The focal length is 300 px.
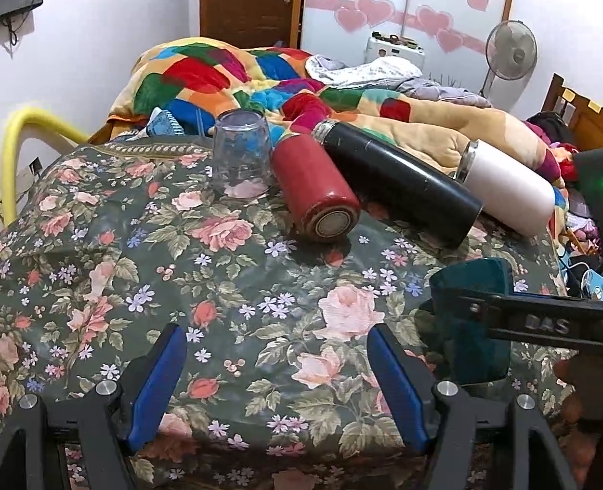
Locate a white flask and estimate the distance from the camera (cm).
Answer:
(506, 187), 29.4 cm

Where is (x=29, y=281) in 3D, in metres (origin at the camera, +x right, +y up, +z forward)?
(-0.340, -0.044, 0.252)

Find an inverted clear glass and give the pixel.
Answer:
(241, 161)

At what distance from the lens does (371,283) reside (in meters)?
0.26

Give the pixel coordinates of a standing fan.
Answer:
(511, 50)

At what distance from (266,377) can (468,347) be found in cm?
14.7

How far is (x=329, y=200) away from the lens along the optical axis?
244mm

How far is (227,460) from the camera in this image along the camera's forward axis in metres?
0.24

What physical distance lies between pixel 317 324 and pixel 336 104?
68.9 centimetres

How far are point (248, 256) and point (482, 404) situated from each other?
0.758 feet

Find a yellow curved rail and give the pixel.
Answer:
[32, 118]

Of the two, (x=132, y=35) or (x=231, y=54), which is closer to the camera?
(x=231, y=54)

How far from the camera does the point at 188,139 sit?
527 mm

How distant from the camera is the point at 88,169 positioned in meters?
0.48

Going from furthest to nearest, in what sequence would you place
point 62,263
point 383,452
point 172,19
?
point 172,19 → point 62,263 → point 383,452

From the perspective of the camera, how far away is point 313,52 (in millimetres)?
1817

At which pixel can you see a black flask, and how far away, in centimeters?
[398, 182], 29.0 centimeters

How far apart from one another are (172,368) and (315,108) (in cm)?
63.9

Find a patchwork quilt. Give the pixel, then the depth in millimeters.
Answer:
(229,76), 697 millimeters

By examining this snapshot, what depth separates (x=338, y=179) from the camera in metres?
0.26

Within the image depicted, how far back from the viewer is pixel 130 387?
0.226 ft

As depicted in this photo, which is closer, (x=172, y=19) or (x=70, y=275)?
(x=70, y=275)

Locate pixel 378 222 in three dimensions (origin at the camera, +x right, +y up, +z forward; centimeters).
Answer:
(8.3, 2.4, 31.2)
